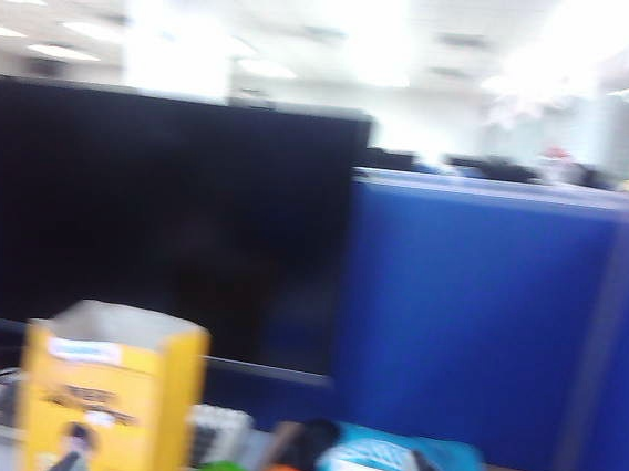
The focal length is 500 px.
the bag near x=111, y=410 ahead of fingertips along the gripper's pointing direction: 0.271 metres
lateral move to align with the bag near x=111, y=410: left by 0.170 metres
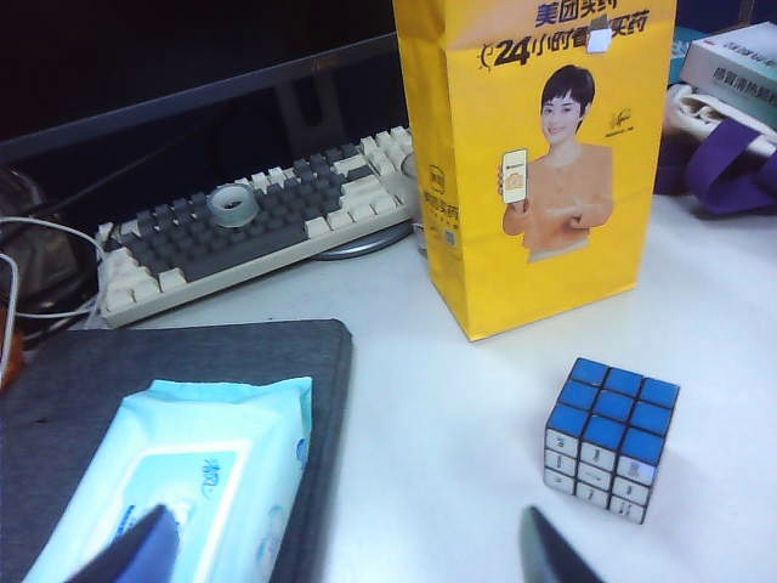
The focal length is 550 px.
the cube near x=610, y=439 ahead of fingertips along the gripper's pointing direction: 0.152 metres
lateral move to align with the cube near x=610, y=439: right by 0.118 metres
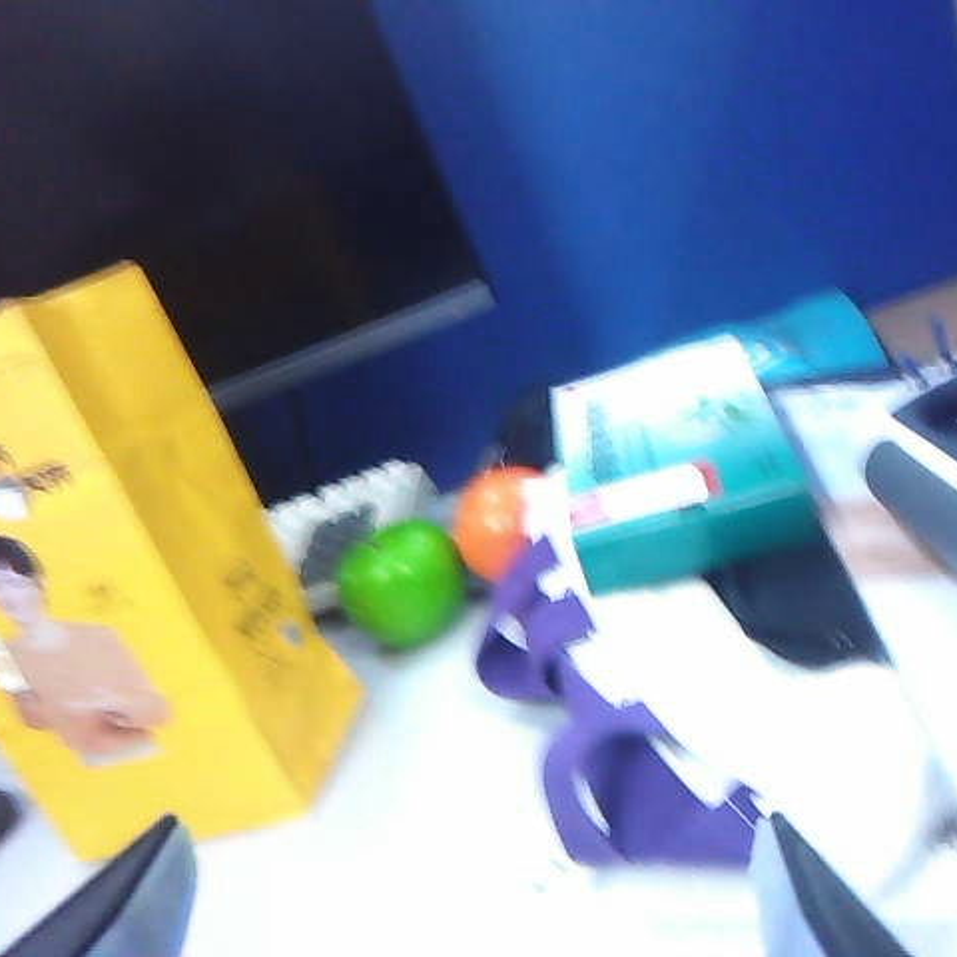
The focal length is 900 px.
the bag near x=112, y=579 ahead of fingertips along the gripper's pointing direction: 0.263 metres
lateral move to align with the bag near x=112, y=579: left by 0.200 metres
